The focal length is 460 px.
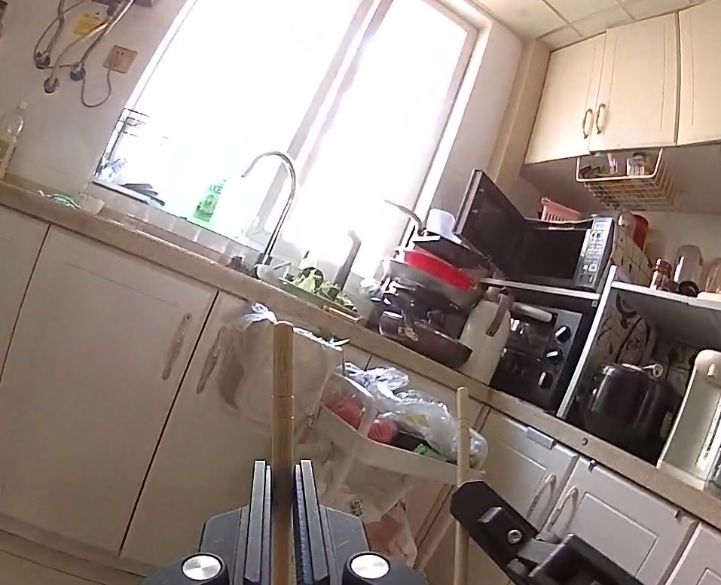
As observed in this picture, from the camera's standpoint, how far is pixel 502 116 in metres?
1.784

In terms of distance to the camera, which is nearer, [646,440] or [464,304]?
[646,440]

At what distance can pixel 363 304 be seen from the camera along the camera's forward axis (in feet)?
5.031

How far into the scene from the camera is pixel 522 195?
175.8 centimetres

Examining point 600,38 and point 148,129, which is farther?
point 600,38

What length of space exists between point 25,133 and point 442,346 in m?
1.353

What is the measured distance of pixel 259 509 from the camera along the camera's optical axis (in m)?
0.092

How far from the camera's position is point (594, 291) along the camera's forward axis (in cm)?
123.6

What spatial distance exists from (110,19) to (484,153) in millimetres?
1419

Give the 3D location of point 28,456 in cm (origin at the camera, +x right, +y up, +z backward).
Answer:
(-68.8, -33.0, -74.2)

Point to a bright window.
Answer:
(299, 94)

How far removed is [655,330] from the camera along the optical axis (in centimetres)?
132.1

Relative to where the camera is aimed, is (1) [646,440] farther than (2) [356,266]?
No

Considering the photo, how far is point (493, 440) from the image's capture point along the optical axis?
1092 millimetres

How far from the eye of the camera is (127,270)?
0.810 metres

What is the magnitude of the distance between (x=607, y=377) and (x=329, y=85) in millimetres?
1317

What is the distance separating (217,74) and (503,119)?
112.0cm

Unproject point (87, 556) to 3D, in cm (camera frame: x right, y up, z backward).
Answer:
(-61.6, -60.1, -80.4)
